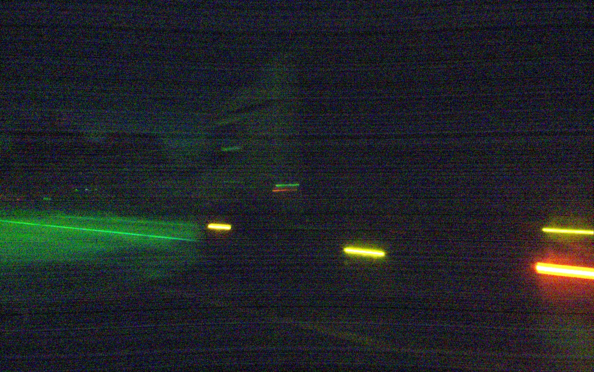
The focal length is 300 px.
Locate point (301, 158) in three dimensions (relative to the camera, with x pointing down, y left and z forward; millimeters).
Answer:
(-504, -71, 4826)

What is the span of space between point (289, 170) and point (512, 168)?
2.96m

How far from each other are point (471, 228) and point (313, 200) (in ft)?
7.17

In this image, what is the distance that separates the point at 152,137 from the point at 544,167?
34.1 m

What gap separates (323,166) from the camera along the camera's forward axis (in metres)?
4.60

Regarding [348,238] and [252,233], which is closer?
[348,238]

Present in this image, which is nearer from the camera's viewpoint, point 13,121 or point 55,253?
point 55,253

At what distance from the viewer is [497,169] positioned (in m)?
3.28

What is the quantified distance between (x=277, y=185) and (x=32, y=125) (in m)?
41.6

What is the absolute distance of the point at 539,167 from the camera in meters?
3.10

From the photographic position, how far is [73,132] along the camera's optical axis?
3319cm

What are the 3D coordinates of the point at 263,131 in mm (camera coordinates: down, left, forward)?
(-987, 589, 5209)

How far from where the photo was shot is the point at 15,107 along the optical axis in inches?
1085

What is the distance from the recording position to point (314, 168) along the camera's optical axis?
185 inches

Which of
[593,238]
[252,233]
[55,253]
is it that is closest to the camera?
[593,238]

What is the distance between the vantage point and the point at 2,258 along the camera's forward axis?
22.7 ft

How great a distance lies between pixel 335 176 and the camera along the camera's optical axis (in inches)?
173

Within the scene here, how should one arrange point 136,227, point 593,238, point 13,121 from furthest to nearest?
point 13,121
point 136,227
point 593,238

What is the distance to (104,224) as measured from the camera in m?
15.0

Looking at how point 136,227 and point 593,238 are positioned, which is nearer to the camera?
point 593,238

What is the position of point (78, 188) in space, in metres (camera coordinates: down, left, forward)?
(-0.24, 17.17, 23.82)

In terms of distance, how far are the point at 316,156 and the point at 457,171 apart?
1.97m

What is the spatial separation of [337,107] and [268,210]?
6.33 feet
